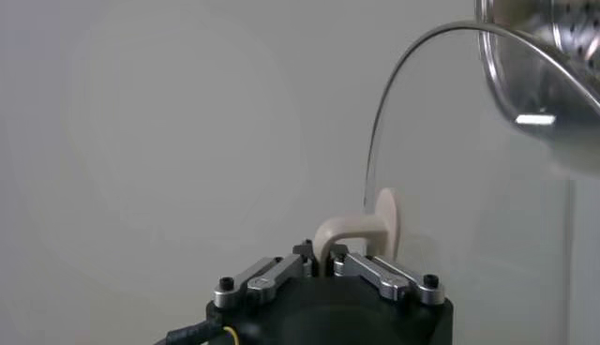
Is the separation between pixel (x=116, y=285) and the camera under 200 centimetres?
yep
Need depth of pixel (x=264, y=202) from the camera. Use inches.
approximately 23.7 inches
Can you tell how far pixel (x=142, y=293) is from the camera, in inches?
approximately 26.7 inches
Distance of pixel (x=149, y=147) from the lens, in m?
approximately 0.643 metres
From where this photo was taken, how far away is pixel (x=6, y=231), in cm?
approximately 71.4 centimetres
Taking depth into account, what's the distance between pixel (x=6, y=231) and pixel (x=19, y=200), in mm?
approximately 86 millimetres
